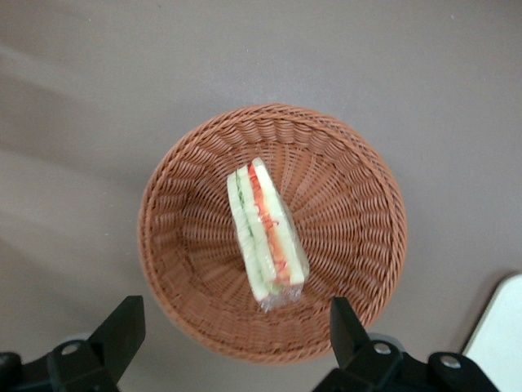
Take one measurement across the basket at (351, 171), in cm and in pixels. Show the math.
True size ≈ 28.9 cm
Edge pixels: (160, 304), (383, 161)
Size in the image = √((383 - 160)² + (304 - 161)²) = 265 px
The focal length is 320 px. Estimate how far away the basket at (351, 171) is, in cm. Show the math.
Depth = focal length × true size / size in the image = 320 × 28.9 / 265 = 34.9 cm
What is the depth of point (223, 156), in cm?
37.3
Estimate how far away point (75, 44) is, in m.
0.37
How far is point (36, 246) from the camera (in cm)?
40.8
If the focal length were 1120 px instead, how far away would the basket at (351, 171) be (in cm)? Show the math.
Depth = focal length × true size / size in the image = 1120 × 28.9 / 265 = 122.1 cm
